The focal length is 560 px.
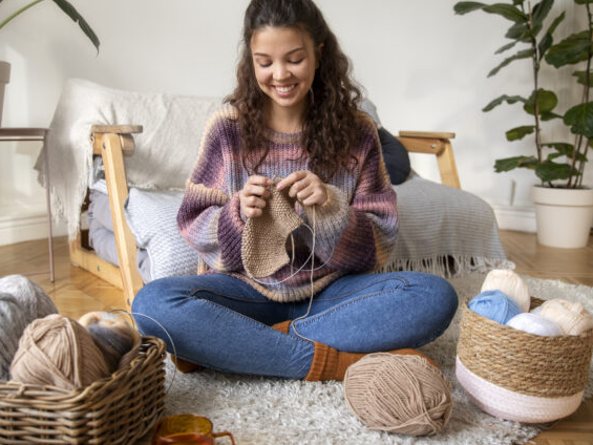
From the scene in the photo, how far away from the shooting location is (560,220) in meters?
2.40

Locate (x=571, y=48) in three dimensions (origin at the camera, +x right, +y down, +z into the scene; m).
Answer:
(1.09, -0.69, 2.19)

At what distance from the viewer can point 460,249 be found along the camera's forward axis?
5.92ft

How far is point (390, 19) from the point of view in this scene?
9.09 feet

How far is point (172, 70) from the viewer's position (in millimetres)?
2561

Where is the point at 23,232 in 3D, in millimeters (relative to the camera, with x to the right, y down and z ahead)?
(-1136, 42, 2372)

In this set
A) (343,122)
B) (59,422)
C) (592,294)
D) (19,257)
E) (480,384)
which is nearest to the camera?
(59,422)

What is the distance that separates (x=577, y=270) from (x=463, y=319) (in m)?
1.30

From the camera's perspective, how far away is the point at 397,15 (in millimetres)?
2766

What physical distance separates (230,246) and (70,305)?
0.74 metres

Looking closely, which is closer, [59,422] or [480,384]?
[59,422]

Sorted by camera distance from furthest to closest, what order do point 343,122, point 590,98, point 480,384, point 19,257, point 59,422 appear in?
point 590,98 > point 19,257 > point 343,122 > point 480,384 > point 59,422

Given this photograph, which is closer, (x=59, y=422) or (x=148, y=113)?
(x=59, y=422)

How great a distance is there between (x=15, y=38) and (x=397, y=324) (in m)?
2.01

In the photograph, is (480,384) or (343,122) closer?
(480,384)

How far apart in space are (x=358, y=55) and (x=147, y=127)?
1.33 m

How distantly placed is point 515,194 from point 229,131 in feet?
6.85

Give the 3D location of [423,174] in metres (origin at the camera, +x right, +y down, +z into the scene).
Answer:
(0.67, -0.25, 2.96)

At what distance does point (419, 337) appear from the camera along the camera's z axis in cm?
105

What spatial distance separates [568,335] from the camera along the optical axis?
0.85 metres

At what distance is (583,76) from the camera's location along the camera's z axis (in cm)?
237

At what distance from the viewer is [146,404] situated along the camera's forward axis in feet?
2.86

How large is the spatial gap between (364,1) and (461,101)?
0.69m
